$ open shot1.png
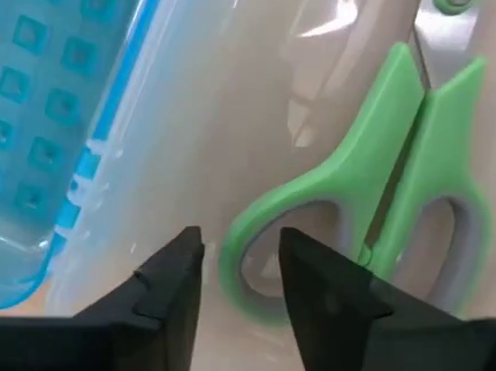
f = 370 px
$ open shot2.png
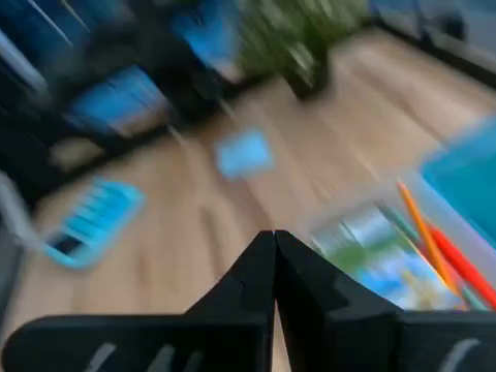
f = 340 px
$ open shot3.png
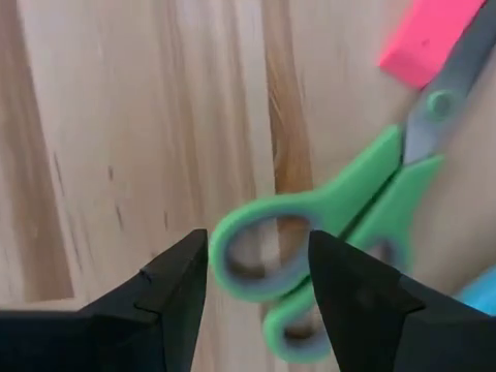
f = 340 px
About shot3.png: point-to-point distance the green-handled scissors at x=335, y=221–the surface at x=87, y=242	10.1 cm
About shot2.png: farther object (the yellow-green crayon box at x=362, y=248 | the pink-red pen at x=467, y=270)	the yellow-green crayon box
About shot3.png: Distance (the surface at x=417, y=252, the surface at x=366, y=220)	3.1 cm
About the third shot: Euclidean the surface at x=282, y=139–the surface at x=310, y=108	1.6 cm
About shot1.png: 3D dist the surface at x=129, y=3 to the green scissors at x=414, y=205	10.5 cm
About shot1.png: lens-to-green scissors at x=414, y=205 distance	10.9 cm
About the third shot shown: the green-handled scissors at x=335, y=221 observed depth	13.4 cm
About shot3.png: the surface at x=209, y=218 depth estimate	13.8 cm
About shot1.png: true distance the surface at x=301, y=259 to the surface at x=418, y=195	4.5 cm
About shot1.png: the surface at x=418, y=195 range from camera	10.9 cm
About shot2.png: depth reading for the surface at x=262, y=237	10.0 cm
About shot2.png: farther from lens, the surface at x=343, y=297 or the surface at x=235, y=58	the surface at x=235, y=58
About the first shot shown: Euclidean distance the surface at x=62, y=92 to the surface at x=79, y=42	1.7 cm
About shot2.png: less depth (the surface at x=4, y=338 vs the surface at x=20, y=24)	the surface at x=4, y=338
